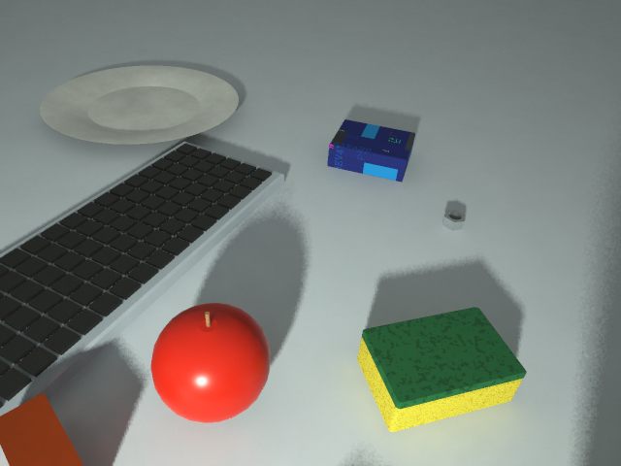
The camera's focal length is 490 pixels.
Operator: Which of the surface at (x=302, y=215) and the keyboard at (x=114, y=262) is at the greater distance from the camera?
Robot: The surface at (x=302, y=215), it's more distant.
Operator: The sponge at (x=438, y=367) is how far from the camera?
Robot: 30.2 centimetres.
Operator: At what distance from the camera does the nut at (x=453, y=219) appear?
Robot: It's 46.5 centimetres away.
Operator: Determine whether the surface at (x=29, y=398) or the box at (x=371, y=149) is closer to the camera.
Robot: The surface at (x=29, y=398) is nearer.
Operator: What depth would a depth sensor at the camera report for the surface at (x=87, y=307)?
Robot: It's 34.7 centimetres away.
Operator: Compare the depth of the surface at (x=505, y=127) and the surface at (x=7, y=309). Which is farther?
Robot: I think the surface at (x=505, y=127).
